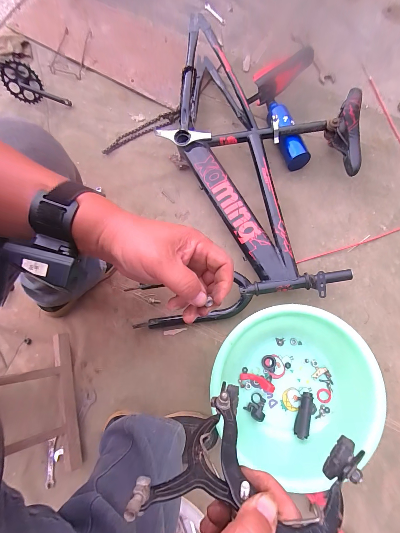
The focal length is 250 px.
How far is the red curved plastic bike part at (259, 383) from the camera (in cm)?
64.2
